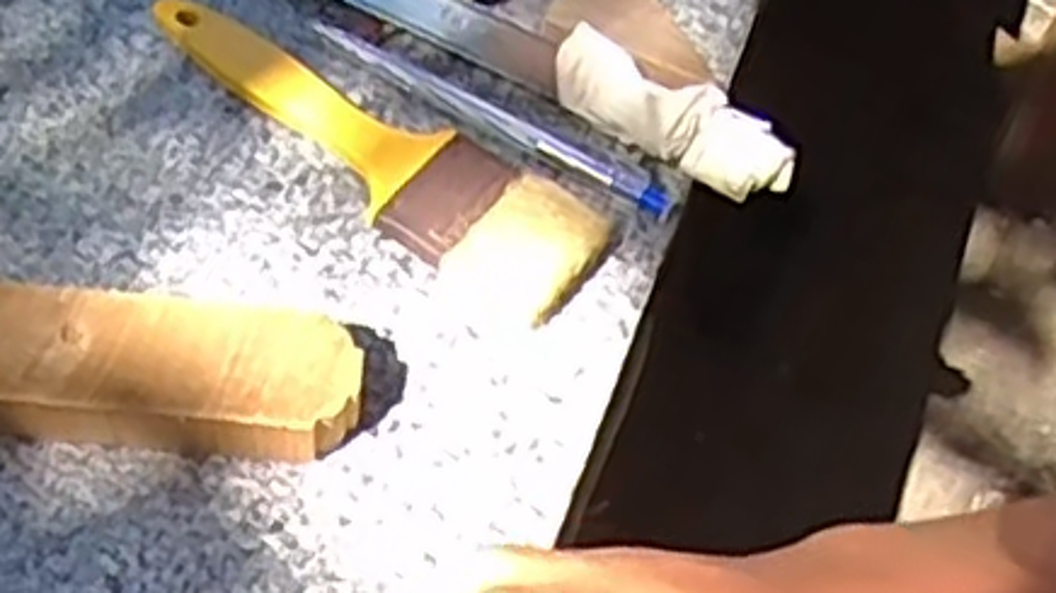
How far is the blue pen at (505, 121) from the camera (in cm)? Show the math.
Edges: (320, 36), (675, 206)
Actual span parallel to the image plane: about 13.5 cm
Span in pixels = sqrt((675 - 320)^2 + (206 - 36)^2) = 394 px
Focal length: about 1410 px
Depth = focal length * actual span / span in pixels = 1410 * 13.5 / 394 = 48.3 cm
